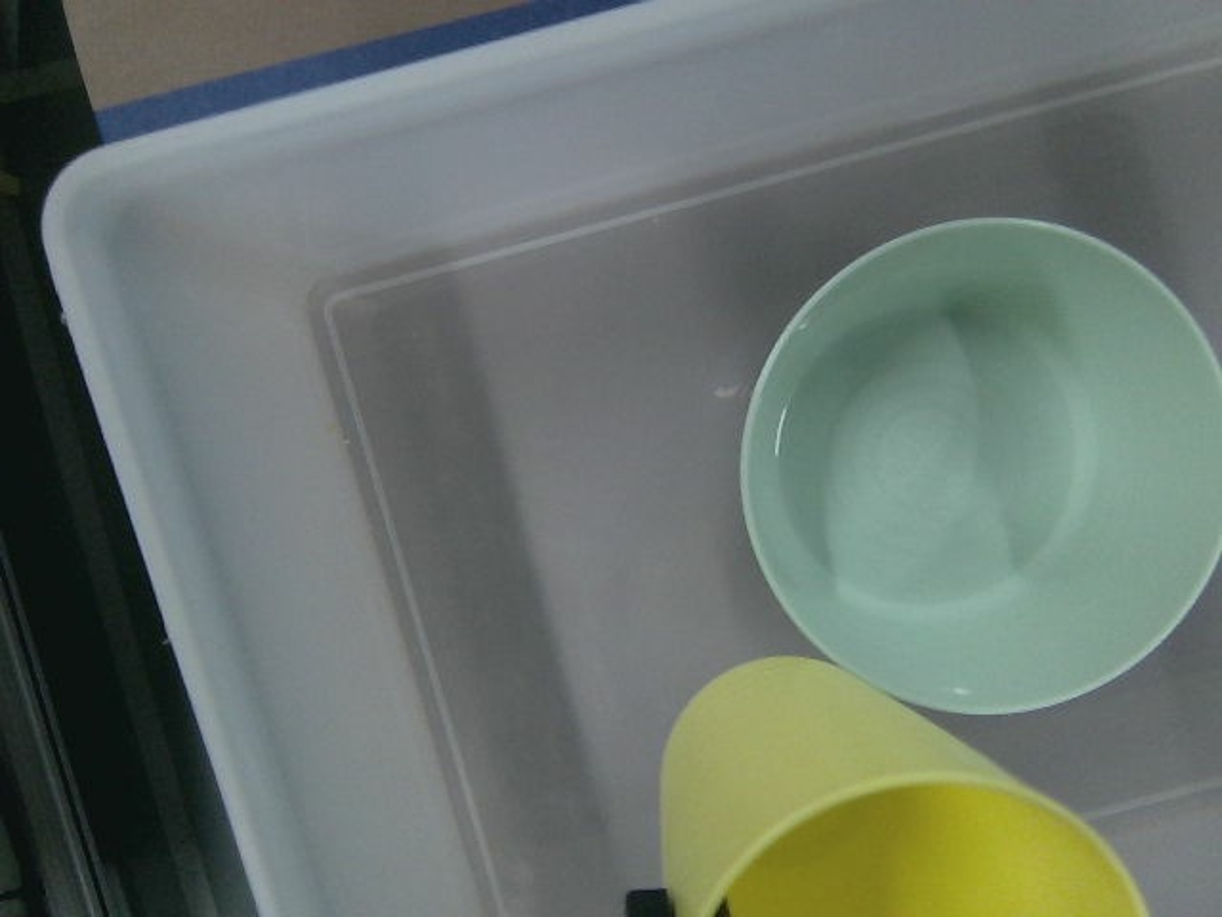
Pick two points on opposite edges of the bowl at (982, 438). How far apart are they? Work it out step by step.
True span ≈ 12.3 cm
Edge pixels: (981, 220), (981, 711)
Span in the image = 711 - 220 = 491 px
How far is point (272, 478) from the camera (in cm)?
21.5
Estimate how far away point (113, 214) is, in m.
0.157
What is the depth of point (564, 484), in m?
0.259
